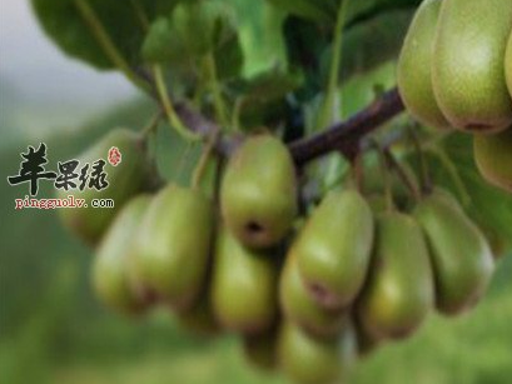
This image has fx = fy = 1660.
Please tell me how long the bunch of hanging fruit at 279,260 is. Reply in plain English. Measured along its longest side, the bunch of hanging fruit at 279,260 is about 219 millimetres.
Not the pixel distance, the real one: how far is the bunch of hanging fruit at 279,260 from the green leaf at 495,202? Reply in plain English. In the real scene, the bunch of hanging fruit at 279,260 and the green leaf at 495,202 are separated by 119 millimetres, point to point.
